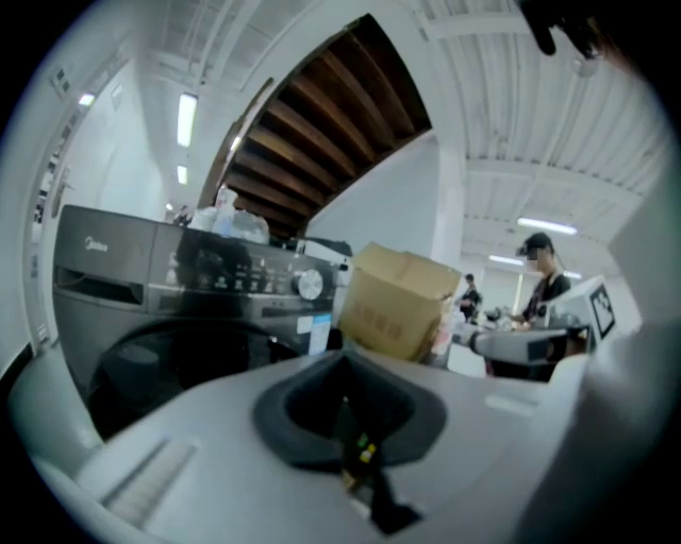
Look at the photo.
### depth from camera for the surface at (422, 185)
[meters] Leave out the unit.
1.384

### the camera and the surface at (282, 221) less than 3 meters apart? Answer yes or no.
Yes.

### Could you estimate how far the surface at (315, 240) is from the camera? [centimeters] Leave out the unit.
139.5

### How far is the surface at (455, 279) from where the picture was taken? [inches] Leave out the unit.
41.9

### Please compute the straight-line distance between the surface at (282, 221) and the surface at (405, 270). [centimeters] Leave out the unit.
186.5

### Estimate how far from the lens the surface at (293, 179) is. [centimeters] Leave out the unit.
158.8

